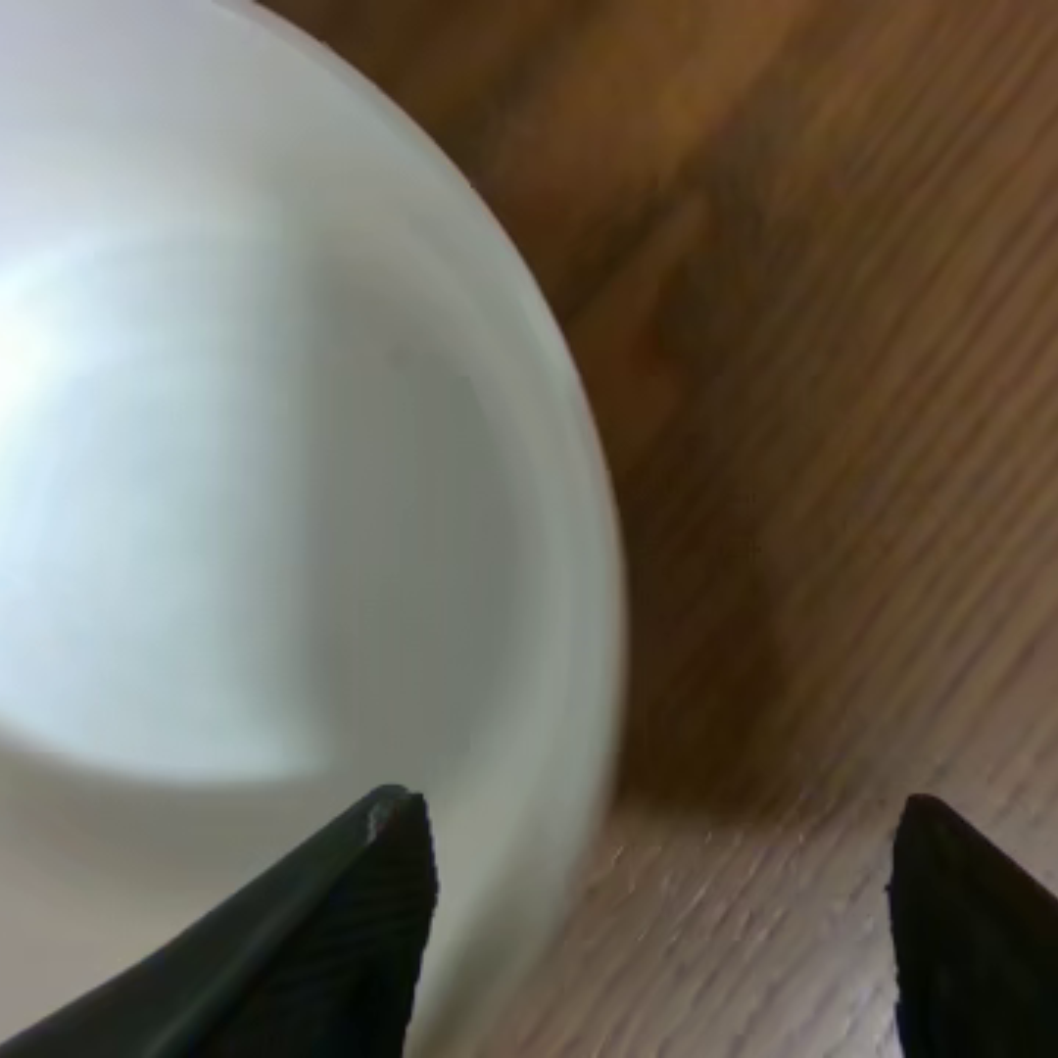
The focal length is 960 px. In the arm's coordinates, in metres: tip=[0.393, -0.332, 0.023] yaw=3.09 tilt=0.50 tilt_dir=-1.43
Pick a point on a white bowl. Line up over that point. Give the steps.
White bowl: at (171, 553)
Where the gripper would land: (675, 803)
Offset right in the picture ~ -0.069 m
Offset up in the picture ~ 0.032 m
Picture right, in the arm's axes = (cos(yaw), sin(yaw)) = (cos(3.09), sin(3.09)) = (-0.999, 0.052)
Picture up, in the arm's axes = (-sin(yaw), cos(yaw)) = (-0.052, -0.999)
Move = offset right * picture right + offset up * picture up = -0.069 * (-0.999, 0.052) + 0.032 * (-0.052, -0.999) = (0.067, -0.036) m
Goal = tip + move = (0.393, -0.332) + (0.067, -0.036) = (0.460, -0.368) m
Length of the move = sqrt(0.067**2 + (-0.036)**2) = 0.076 m
Lined up before moving (within 0.02 m)? 0.076 >= 0.02, so no
